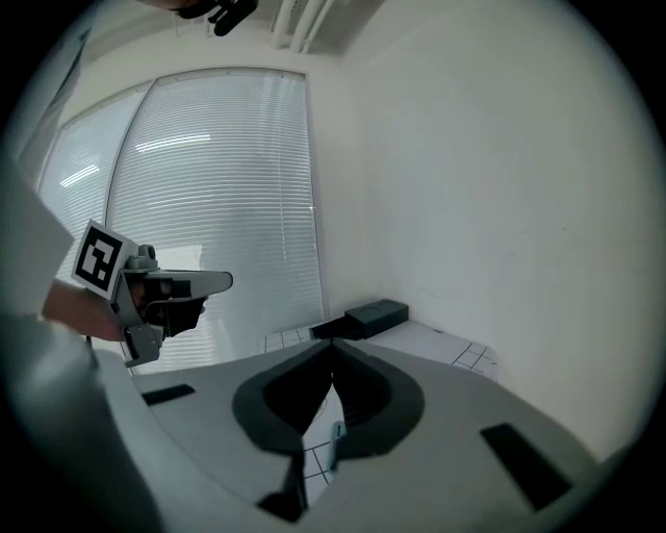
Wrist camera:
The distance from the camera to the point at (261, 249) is 23.0 inches.
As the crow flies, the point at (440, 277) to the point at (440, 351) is 8.6 inches.
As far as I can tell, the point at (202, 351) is 19.3 inches from the camera.
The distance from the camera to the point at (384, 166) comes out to 22.4 inches.
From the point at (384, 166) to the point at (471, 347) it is 27.7 inches.
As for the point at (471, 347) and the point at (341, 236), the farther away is the point at (341, 236).
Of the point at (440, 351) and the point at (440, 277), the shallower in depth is the point at (440, 351).
